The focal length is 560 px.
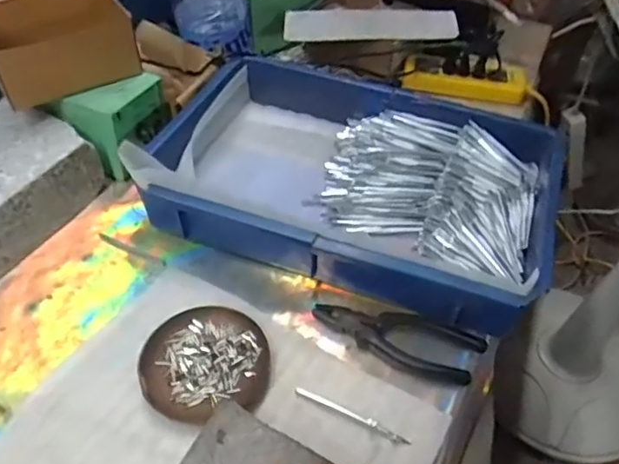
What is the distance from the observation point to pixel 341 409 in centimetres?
49.8

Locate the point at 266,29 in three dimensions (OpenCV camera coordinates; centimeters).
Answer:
(-6.8, -32.2, 88.4)

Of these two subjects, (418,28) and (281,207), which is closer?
(281,207)

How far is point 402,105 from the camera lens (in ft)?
2.354

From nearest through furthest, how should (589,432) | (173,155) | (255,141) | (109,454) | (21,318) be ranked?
(109,454)
(21,318)
(173,155)
(255,141)
(589,432)

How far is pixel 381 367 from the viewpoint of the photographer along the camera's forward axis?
536mm

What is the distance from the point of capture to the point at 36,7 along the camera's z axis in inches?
24.90

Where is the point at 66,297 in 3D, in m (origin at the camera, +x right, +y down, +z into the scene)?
(-0.253, 0.068, 0.583)

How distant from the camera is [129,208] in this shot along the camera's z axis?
0.669 metres

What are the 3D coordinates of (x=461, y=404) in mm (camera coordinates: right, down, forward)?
(140, 159, 511)

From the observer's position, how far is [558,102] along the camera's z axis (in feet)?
4.093

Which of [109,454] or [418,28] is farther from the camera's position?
[418,28]

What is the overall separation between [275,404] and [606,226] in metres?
1.124

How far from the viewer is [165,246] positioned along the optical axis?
2.081ft

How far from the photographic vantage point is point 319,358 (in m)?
0.530

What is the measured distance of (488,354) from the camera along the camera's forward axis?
1.778 ft

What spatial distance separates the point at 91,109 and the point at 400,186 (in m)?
0.365

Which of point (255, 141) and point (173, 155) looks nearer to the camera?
point (173, 155)

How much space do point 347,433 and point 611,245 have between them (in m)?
1.044

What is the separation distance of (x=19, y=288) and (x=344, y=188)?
0.372 m

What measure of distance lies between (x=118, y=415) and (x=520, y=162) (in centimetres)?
52.7

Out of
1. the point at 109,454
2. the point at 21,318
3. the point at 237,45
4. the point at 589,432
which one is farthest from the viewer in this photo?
the point at 589,432

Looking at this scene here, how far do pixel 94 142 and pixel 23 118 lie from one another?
8.1cm
